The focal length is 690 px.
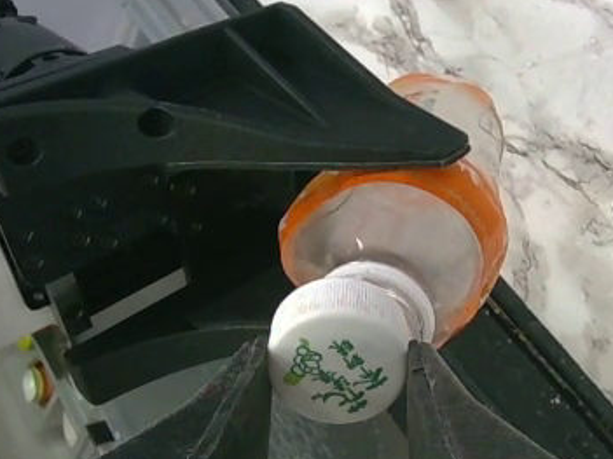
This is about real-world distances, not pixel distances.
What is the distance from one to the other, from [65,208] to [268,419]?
11.3 cm

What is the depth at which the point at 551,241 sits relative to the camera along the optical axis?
0.426 metres

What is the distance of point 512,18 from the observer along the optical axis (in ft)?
1.446

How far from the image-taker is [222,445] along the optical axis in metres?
0.090

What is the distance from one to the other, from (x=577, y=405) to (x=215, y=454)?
1.278 ft

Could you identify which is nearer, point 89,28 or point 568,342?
point 568,342

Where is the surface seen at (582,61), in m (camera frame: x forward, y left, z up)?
(0.407, -0.168, 0.102)

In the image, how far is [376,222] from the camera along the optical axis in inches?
7.00

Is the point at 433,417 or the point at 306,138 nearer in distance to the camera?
the point at 433,417

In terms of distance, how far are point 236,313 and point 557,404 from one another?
0.930 ft

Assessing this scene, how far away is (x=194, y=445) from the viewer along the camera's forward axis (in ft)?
0.288

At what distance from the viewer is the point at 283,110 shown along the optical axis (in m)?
0.195

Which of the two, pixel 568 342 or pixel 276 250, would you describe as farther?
pixel 568 342

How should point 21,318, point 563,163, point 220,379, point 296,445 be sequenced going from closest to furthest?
point 220,379, point 21,318, point 563,163, point 296,445

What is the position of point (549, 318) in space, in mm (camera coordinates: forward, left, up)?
(429, -157, -58)

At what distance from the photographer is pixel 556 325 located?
1.393 feet

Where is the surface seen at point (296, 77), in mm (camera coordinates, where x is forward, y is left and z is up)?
(207, 3, 45)

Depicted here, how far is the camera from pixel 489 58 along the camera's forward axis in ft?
1.493

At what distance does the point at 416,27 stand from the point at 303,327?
1.345 ft

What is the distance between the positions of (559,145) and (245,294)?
0.267 metres

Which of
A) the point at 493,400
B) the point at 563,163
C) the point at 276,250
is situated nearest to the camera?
the point at 276,250

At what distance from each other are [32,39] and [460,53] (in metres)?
0.291

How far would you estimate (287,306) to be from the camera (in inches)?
5.44
